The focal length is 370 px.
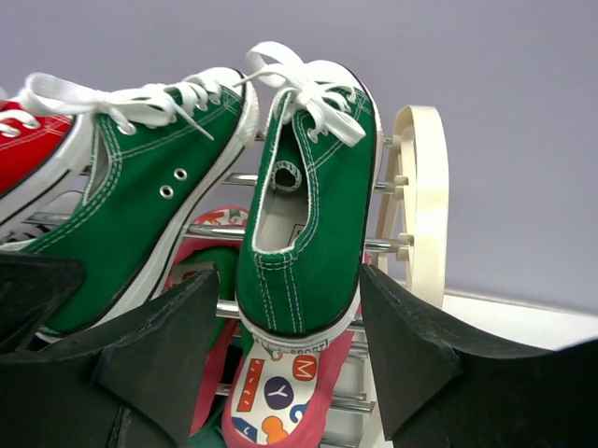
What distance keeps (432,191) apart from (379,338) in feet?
0.330

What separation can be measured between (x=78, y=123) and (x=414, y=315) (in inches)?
12.04

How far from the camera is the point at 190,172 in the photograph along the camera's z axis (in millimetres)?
232

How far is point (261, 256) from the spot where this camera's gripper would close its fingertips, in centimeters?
1.5

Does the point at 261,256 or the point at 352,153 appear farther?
the point at 352,153

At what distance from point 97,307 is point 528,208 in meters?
0.483

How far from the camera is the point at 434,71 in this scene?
36.8cm

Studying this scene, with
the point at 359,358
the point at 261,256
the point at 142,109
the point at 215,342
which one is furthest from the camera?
the point at 359,358

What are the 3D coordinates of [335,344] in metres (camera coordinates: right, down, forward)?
(0.030, 0.101, 0.314)

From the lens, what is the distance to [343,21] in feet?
1.163

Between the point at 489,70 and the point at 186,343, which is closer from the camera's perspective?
the point at 186,343

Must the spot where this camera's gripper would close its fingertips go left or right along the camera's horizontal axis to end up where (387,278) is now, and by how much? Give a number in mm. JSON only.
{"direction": "right", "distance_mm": 34}

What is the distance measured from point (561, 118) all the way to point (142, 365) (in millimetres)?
440

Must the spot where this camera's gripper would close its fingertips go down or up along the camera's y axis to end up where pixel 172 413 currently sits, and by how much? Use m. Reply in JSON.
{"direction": "down", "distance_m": 0.029}

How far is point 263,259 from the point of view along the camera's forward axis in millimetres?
156

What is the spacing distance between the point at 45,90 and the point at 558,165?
47.4cm

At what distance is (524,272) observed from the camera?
0.546 m

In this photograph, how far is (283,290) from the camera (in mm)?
162

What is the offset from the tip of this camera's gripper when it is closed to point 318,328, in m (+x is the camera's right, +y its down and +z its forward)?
(0.013, 0.028, 0.023)

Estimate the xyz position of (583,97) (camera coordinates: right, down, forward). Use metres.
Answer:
(0.272, -0.124, 0.351)

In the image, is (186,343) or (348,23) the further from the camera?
(348,23)

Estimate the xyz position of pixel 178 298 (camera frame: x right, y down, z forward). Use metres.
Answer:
(-0.035, 0.020, 0.105)

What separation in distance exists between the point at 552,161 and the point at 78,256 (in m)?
0.460

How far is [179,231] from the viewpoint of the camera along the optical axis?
229 millimetres

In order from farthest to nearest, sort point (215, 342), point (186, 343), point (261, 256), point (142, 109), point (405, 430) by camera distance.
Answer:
point (215, 342) > point (142, 109) > point (261, 256) > point (186, 343) > point (405, 430)

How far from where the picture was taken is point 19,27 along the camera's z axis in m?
0.449

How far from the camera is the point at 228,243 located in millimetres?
343
